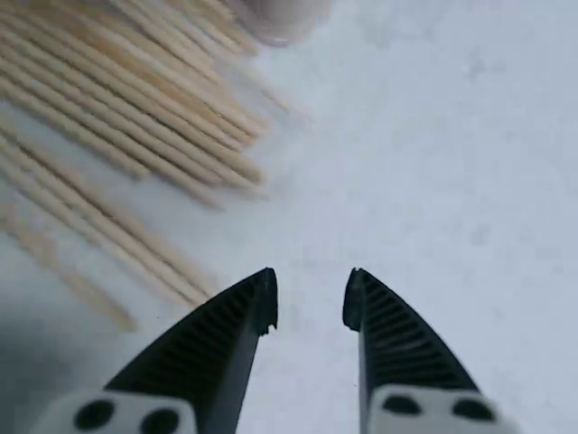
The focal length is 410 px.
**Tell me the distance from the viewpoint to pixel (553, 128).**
Around 23.7cm.

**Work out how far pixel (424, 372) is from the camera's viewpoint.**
Around 8.7cm.

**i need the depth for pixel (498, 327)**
Around 21.7cm.

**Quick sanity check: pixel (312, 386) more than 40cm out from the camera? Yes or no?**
No.

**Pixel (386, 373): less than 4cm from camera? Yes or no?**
No.

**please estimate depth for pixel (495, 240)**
Around 21.9cm.

